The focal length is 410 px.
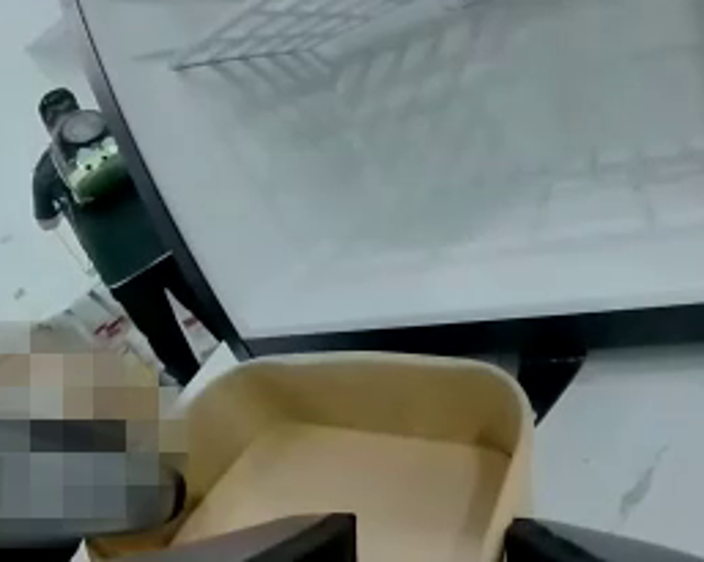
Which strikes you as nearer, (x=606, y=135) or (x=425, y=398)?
(x=425, y=398)

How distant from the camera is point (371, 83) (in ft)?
1.181

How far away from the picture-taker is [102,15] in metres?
0.212

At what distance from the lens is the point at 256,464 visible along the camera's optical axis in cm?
16.9

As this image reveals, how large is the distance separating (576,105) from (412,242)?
0.570 feet

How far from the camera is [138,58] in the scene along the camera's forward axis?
9.07 inches

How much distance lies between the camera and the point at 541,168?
31.7cm

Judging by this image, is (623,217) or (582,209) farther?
(582,209)

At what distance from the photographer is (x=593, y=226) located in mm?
198

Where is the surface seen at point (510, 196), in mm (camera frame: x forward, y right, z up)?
(285, 113, 63)

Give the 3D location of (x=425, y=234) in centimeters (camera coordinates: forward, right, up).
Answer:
(28.2, 5.0, 3.2)

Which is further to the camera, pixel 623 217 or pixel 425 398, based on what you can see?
pixel 623 217

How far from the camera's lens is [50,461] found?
118mm

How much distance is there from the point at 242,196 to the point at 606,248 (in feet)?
0.752

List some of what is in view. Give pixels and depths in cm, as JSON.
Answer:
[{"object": "mini fridge", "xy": [590, 149], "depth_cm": 29.1}]

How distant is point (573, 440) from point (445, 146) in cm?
27.7

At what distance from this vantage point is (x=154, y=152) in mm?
241

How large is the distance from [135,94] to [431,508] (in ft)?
0.862
